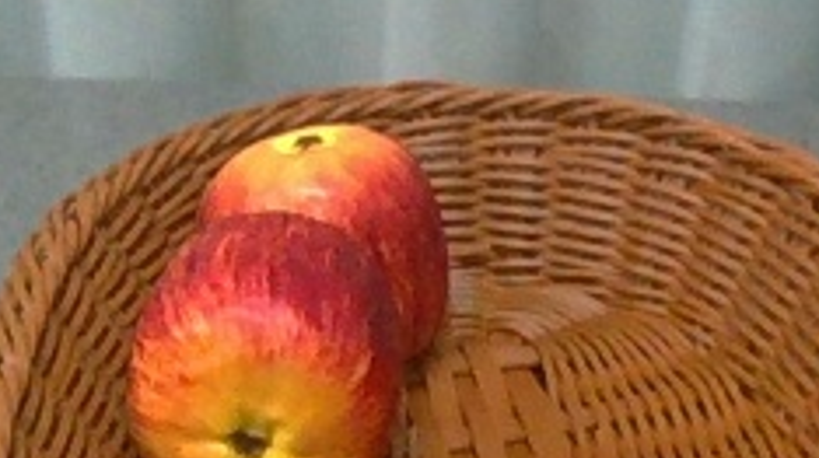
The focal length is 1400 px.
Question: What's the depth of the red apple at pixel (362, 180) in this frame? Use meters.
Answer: 0.371 m from the camera.

